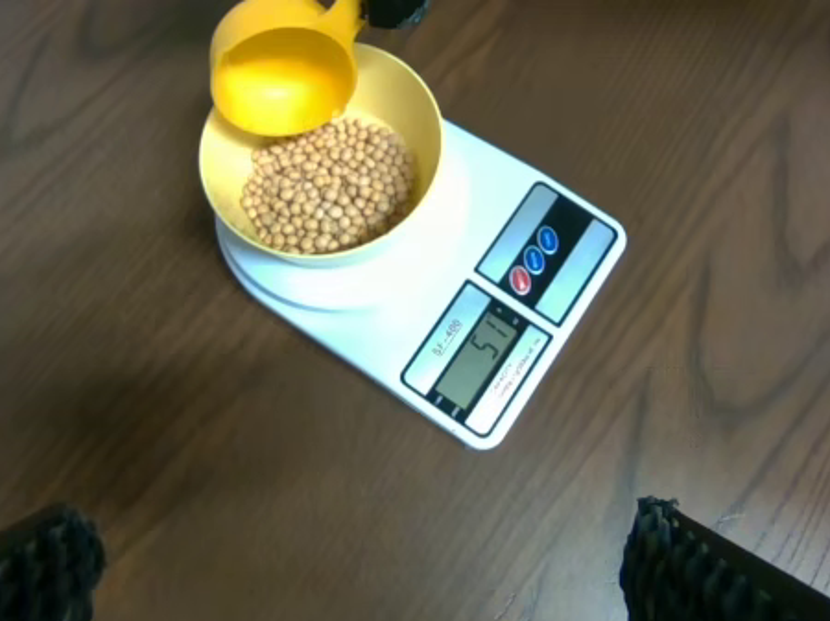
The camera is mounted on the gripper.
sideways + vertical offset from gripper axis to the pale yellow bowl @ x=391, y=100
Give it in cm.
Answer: 1.3 cm right, 4.4 cm up
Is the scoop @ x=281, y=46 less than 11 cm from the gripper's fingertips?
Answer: nope
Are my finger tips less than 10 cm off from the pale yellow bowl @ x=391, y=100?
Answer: nope
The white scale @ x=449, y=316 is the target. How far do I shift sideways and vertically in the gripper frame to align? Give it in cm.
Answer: 4.4 cm right, 6.0 cm down
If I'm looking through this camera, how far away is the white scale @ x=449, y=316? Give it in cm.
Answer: 31.9 cm
